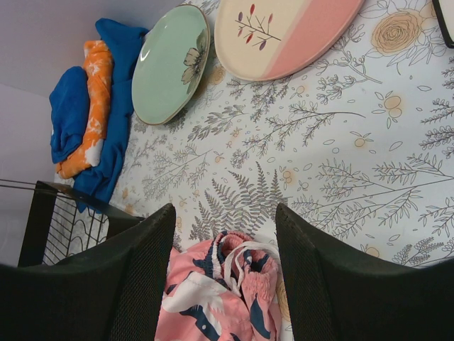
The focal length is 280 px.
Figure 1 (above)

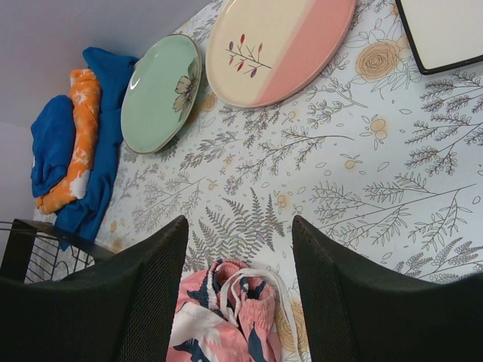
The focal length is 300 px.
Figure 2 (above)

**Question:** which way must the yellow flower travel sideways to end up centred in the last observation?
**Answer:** left

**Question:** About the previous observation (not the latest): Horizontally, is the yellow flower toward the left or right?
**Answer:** right

